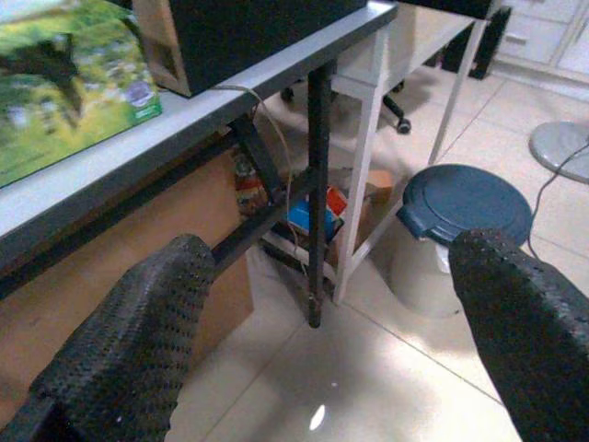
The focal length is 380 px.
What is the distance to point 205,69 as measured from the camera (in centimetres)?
28.5

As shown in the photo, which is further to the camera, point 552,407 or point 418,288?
point 418,288

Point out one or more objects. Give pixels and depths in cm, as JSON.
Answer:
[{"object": "grey table", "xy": [92, 199], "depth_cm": 23.1}, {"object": "bin", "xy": [465, 203], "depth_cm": 80.0}]

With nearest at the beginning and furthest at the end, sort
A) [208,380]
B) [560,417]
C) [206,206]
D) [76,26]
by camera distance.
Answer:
[560,417] → [76,26] → [206,206] → [208,380]

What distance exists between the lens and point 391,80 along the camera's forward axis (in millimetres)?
594

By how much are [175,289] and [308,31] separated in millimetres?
364

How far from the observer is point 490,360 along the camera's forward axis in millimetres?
79

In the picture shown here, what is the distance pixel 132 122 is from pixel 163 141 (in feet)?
0.085

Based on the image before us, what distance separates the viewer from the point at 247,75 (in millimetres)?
314

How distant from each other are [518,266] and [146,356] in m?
0.071

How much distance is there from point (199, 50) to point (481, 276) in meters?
0.259

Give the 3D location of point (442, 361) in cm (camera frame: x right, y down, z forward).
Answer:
(35.1, 34.3, 91.0)

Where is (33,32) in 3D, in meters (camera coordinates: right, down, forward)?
(-0.136, -0.097, 0.193)

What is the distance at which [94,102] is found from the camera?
0.227 m

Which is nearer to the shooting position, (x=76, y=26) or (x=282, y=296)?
(x=76, y=26)

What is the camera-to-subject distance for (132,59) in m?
0.231

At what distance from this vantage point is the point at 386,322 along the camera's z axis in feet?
3.200

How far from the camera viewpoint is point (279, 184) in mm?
551
